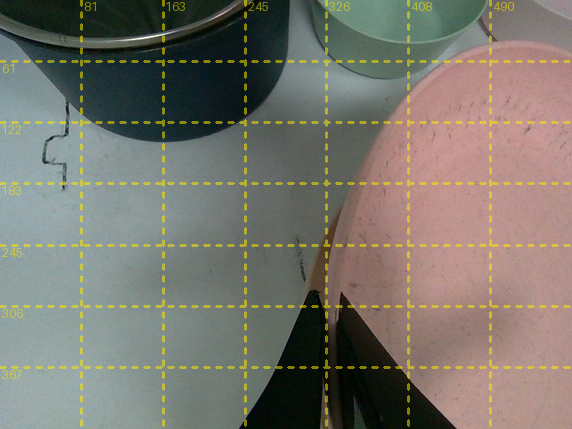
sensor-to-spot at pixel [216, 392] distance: 18.7 centimeters.
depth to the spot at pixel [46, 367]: 18.7 centimeters.
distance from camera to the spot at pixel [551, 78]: 15.3 centimeters.
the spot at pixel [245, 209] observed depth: 22.3 centimeters.
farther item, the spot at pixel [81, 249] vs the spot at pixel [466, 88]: The spot at pixel [81, 249].
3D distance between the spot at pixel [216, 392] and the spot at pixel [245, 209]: 10.4 centimeters.
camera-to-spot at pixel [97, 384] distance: 18.6 centimeters.
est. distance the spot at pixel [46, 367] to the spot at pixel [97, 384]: 3.0 centimeters.
